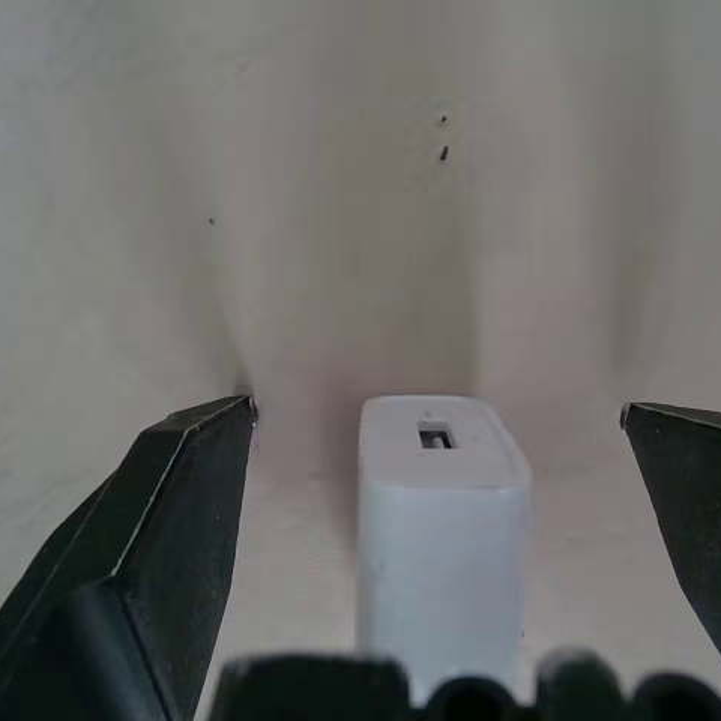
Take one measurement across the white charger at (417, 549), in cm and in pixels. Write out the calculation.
Real size ≈ 2.2 cm
Opposite edges: (358, 549), (521, 551)
Apparent size = √((521 - 358)² + (551 - 549)²) = 163 px
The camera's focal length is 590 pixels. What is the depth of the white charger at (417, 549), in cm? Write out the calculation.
Depth = focal length · real size / apparent size = 590 · 2.2 / 163 = 8.0 cm
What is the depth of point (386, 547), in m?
0.077
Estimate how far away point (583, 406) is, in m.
0.111
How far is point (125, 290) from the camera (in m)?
0.099
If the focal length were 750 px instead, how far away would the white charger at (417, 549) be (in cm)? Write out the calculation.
Depth = focal length · real size / apparent size = 750 · 2.2 / 163 = 10.1 cm
